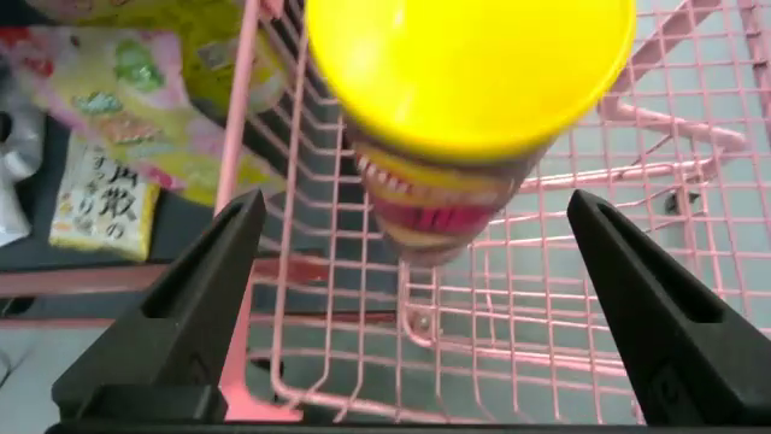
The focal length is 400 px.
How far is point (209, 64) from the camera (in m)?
0.374
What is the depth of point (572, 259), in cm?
83.6
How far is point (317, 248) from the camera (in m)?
0.401
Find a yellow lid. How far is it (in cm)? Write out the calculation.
Pixel: (466, 77)
Opposite edges: (328, 80), (613, 80)
Size in pixels = 613 - 328 = 285 px
Actual size ≈ 5.5 cm
Depth = focal length * actual size / size in pixels = 400 * 5.5 / 285 = 7.7 cm
